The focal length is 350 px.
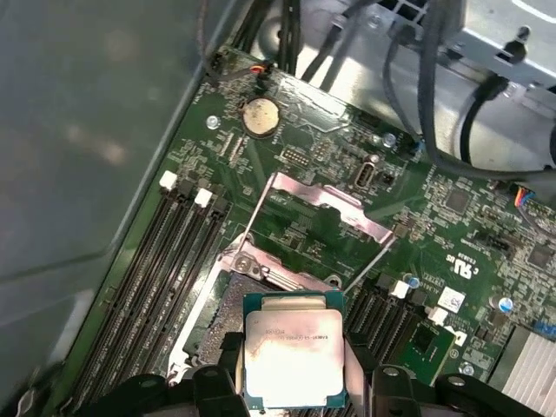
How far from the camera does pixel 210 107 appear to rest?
0.197 metres

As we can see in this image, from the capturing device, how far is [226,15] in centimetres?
18.9

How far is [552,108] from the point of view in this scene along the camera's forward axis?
21.1cm

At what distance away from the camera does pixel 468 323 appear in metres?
0.199

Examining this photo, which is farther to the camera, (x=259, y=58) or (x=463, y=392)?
(x=259, y=58)

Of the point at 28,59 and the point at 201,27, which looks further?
the point at 201,27

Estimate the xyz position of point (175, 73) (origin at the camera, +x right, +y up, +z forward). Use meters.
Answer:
(-0.049, 0.068, 0.168)

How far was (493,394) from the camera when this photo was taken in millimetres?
97

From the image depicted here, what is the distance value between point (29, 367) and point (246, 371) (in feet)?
0.373

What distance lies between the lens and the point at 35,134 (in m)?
0.100

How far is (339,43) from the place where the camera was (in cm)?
21.1

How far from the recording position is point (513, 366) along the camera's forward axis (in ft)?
0.627

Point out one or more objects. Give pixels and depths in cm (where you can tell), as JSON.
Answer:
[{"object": "cpu cover", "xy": [346, 207], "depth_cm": 14.9}, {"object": "thin wire locking lever", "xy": [250, 221]}]

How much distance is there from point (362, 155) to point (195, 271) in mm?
116

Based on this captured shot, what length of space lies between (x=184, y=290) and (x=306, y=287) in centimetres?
6.9

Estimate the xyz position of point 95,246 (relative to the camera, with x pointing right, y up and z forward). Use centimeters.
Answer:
(-9.0, -1.7, 17.1)

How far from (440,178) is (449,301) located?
0.072 meters

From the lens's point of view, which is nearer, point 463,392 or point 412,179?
point 463,392
